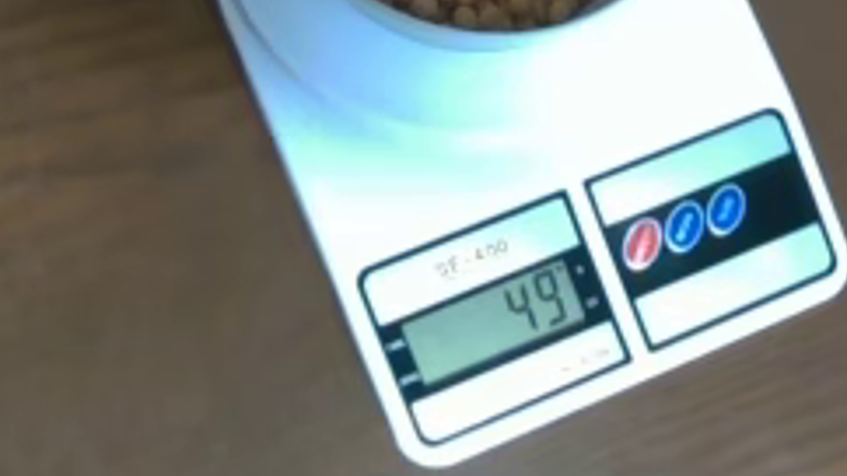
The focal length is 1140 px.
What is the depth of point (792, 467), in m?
0.360
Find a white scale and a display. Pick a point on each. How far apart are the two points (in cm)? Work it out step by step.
White scale: at (561, 194), depth ≈ 34.0 cm
Display: at (523, 309), depth ≈ 33.8 cm
Difference in the image plane ≈ 3.6 cm
Depth difference = 34.0 − 33.8 = 0.2 cm
Total distance = √(difference in the image plane² + depth difference²) = √(3.6² + 0.2²) = 3.6 cm
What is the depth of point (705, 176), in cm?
34.9
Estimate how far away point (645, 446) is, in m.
0.354
